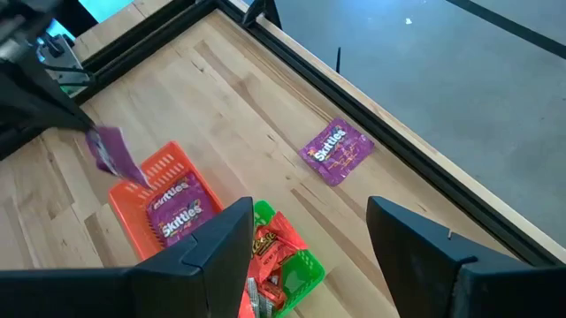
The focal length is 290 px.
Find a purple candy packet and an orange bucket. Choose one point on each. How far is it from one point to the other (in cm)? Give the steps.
Purple candy packet: pixel (339, 148), depth ~ 40.6 cm
Orange bucket: pixel (168, 164), depth ~ 41.2 cm
Difference in the image plane ~ 24.5 cm
Depth difference = 41.2 - 40.6 = 0.6 cm
Total distance = sqrt(difference in the image plane**2 + depth difference**2) = sqrt(24.5**2 + 0.6**2) = 24.5 cm
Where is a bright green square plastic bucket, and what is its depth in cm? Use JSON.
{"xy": [303, 274], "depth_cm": 34.6}
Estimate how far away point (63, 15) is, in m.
0.71
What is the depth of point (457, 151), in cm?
126.5
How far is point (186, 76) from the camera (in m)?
0.52
